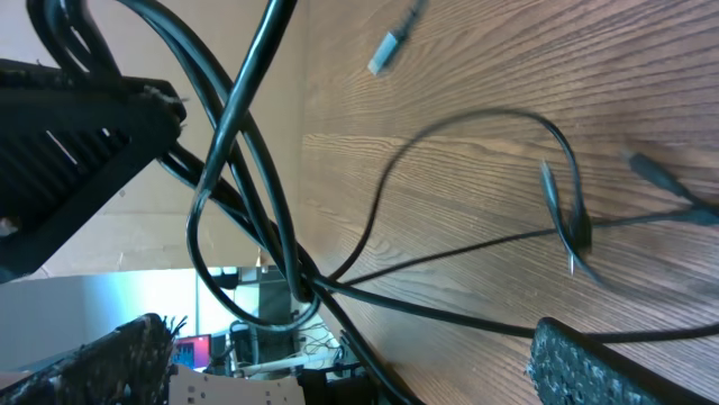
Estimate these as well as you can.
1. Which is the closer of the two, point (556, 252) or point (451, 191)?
point (556, 252)
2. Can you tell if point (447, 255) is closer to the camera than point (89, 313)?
yes
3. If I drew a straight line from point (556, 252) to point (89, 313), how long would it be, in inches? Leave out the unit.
146.7
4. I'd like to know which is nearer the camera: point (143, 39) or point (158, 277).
point (143, 39)
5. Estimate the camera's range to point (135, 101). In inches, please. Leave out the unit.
4.5
